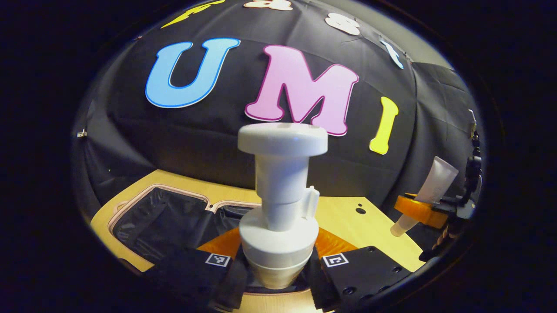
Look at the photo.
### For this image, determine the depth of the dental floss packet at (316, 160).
Not found.

